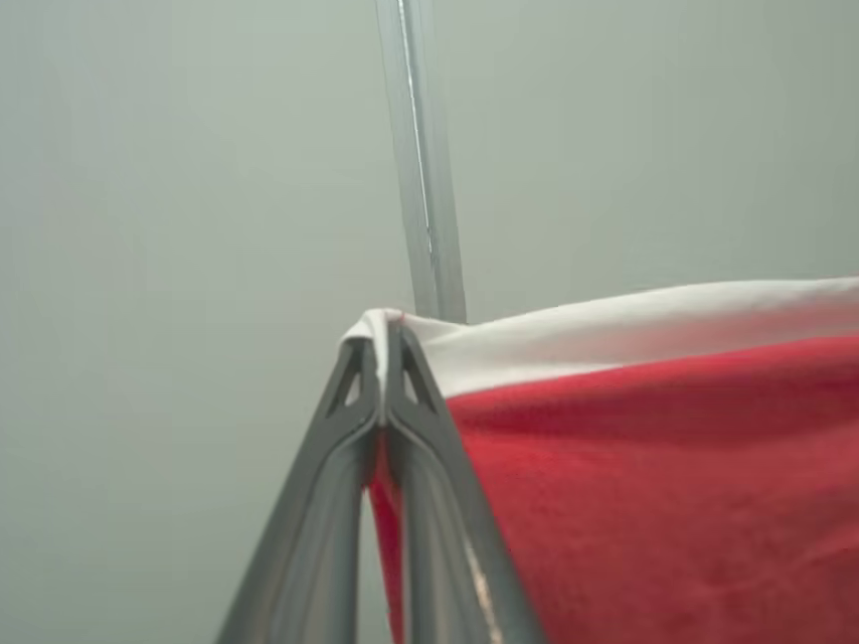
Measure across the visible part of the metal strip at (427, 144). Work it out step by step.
True size: about 6.9 cm
Edges: (394, 148), (446, 142)
Apparent size = sqrt((446 - 394)^2 + (148 - 142)^2) = 52 px
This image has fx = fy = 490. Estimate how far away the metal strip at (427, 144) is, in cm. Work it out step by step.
Distance from the camera = focal length * true size / apparent size = 490 * 6.9 / 52 = 65.0 cm
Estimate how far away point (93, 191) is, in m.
0.518
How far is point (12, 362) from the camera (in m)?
0.517
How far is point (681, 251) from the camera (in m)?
0.707
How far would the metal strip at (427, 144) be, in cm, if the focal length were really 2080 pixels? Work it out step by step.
Distance from the camera = focal length * true size / apparent size = 2080 * 6.9 / 52 = 276.0 cm
